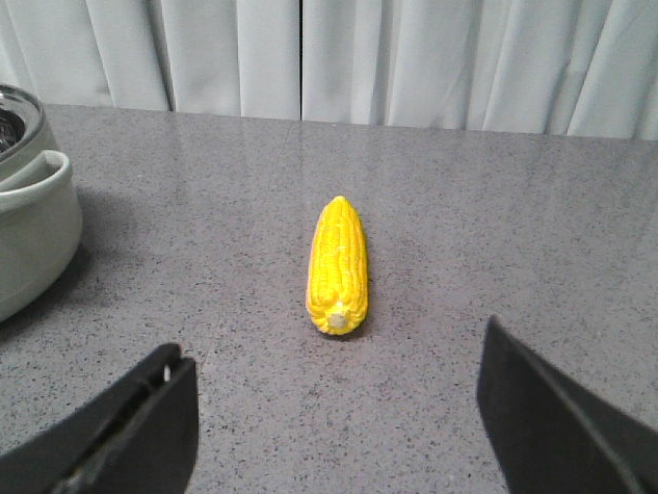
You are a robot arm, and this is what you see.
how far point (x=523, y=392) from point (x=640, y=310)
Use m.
0.425

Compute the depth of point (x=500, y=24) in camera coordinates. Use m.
0.656

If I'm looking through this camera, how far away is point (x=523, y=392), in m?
0.093

